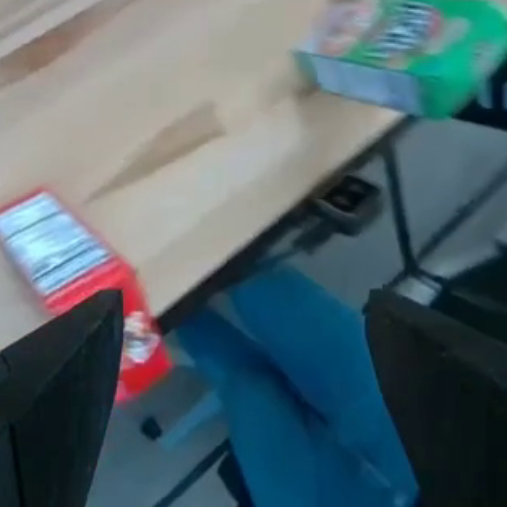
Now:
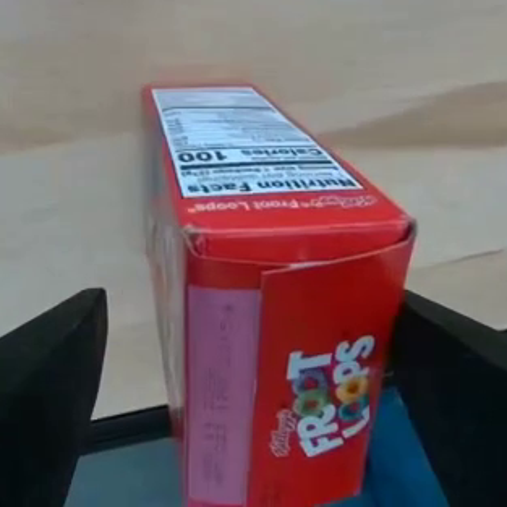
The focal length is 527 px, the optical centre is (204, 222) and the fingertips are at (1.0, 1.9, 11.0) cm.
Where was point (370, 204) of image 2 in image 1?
[116, 264]
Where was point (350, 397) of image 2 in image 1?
[143, 334]
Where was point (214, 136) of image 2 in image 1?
[42, 250]
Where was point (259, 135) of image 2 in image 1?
[61, 240]
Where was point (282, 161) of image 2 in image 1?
[75, 255]
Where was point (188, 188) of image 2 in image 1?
[43, 289]
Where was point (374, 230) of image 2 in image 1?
[120, 277]
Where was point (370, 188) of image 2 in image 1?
[114, 253]
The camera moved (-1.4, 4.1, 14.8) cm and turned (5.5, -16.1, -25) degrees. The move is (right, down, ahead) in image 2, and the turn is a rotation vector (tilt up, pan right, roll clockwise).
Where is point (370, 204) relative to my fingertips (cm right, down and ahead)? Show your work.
In image 1: (116, 264)
Lens distortion: small
With the camera's turn undone = (116, 264) rotated by (-5.5, 16.1, 25) degrees = (240, 304)
Shift in x = 240 - 370 = -130 px
Pixels from centre = 240 - 204 = 36 px
Depth = (focal length × move right - pixels from centre × move ahead) / shift = (527 × (-1.4) - 36 × 14.8) / (-130) = (-737.8 - 532.8) / (-130) = -1270.6 / (-130) = 9.8 cm
Right of the camera = (x - centre x) × depth / focal length = (370 - 204) × 9.8 / 527 = 3.1 cm
Down from the camera = (y - centre y) × depth / focal length = (204 - 222) × 9.8 / 527 = -0.3 cm
From the fingertips = (right, down, depth) - fingertips = (3.1, -0.3, 9.8) - (1.0, 1.9, 11.0) = (2.1, -2.2, -1.2) cm
If I closed now, would that point be between the fingertips? no
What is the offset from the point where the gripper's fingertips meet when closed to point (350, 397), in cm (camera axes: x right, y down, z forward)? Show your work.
In image 1: (143, 334)
Lens distortion: small
With the camera's turn undone = (143, 334) rotated by (-5.5, 16.1, 25) degrees = (234, 381)
Shift in x = 234 - 350 = -116 px
Pixels from centre = 234 - 204 = 30 px
Depth = (focal length × move right - pixels from centre × move ahead) / shift = (527 × (-1.4) - 30 × 14.8) / (-116) = (-737.8 - 444) / (-116) = -1181.8 / (-116) = 10.2 cm
Right of the camera = (x - centre x) × depth / focal length = (350 - 204) × 10.2 / 527 = 2.8 cm
Down from the camera = (y - centre y) × depth / focal length = (397 - 222) × 10.2 / 527 = 3.4 cm
From the fingertips = (right, down, depth) - fingertips = (2.8, 3.4, 10.2) - (1.0, 1.9, 11.0) = (1.8, 1.5, -0.8) cm
If I closed now, would that point be between the fingertips? maybe
